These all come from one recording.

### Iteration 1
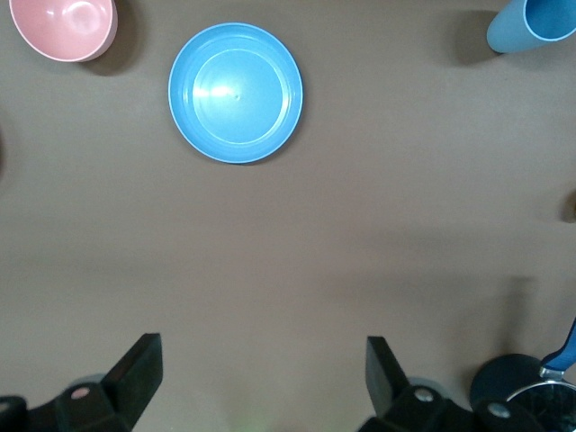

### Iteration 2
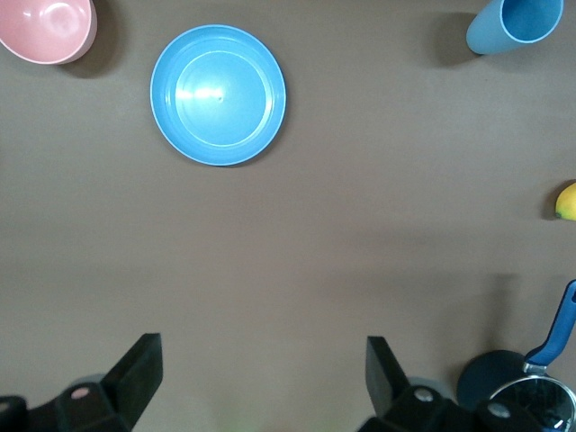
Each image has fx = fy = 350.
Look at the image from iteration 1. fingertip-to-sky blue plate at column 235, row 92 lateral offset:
left 6.8 centimeters
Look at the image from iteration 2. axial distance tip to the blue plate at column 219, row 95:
39.1 centimeters
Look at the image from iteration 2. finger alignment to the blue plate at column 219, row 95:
left 9.4 centimeters / up 20.1 centimeters
